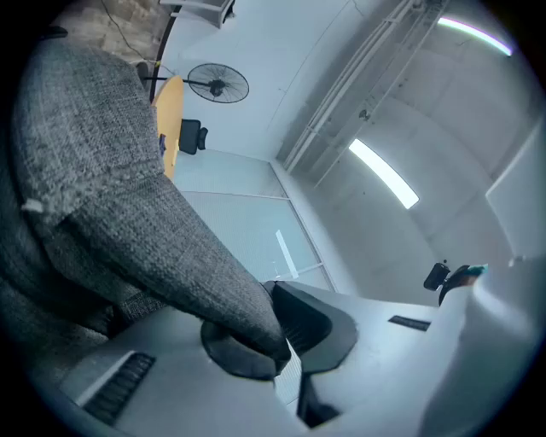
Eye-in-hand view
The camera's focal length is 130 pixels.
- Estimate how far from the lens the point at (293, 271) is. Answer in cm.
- 129.6 cm.
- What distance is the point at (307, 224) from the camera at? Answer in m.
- 1.847 m.
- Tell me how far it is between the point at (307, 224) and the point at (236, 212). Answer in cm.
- 102.2 cm.
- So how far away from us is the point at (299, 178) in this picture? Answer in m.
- 2.692 m.
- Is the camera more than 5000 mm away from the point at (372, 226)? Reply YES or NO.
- NO.
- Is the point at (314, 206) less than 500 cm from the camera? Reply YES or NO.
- YES.
